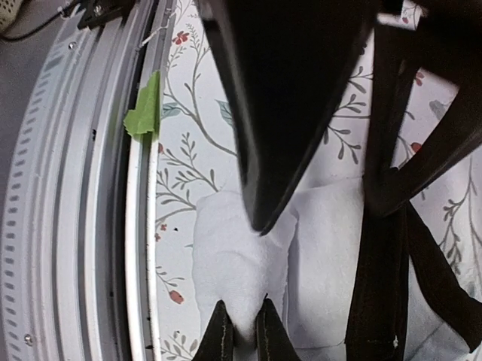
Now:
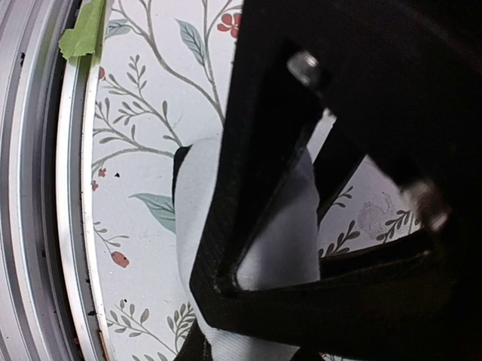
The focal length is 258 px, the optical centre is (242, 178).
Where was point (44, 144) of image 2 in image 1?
[116, 204]
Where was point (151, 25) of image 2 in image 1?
[196, 106]
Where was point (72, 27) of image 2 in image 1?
[133, 108]
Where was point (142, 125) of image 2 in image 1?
[195, 190]
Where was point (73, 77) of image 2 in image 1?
[137, 150]
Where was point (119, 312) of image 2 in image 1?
[172, 342]
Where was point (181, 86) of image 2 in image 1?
[224, 156]
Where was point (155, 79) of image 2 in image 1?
[203, 151]
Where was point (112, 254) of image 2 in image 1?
[170, 292]
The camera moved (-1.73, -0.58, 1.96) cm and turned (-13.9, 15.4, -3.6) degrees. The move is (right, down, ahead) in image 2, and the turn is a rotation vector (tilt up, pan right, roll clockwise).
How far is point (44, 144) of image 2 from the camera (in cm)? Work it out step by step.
Match in image 1: (116, 204)
Lens distortion: too large to triangulate
Depth ≈ 11.4 cm
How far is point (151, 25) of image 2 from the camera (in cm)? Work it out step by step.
Match in image 1: (196, 106)
Lens distortion: too large to triangulate
Depth ≈ 10.6 cm
